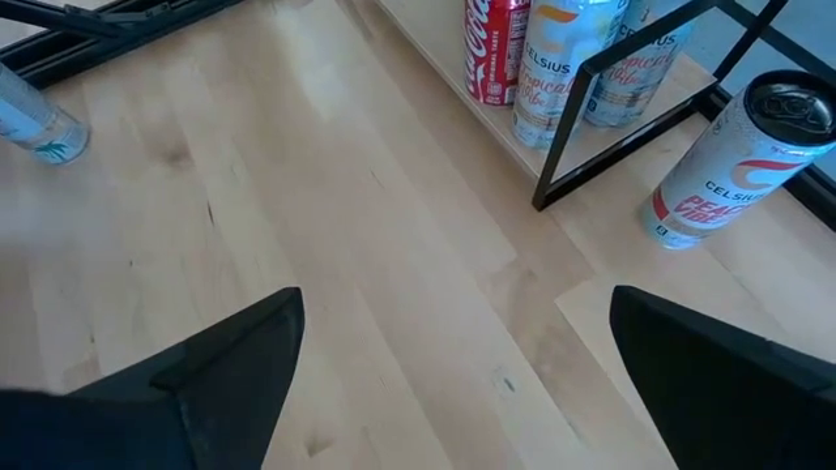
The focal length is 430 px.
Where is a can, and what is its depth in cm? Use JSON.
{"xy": [483, 21], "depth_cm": 31.2}
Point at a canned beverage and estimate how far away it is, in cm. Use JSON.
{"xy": [771, 132], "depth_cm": 23.8}
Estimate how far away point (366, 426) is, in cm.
33.9
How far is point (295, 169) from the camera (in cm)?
44.5
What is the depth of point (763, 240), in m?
0.368
